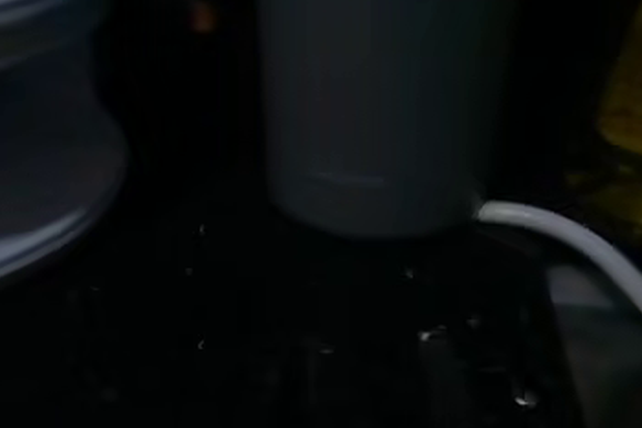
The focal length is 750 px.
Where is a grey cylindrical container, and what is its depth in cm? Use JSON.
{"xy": [386, 8], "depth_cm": 27.6}
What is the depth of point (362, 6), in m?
0.277
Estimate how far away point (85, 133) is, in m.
0.371
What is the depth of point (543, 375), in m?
0.273
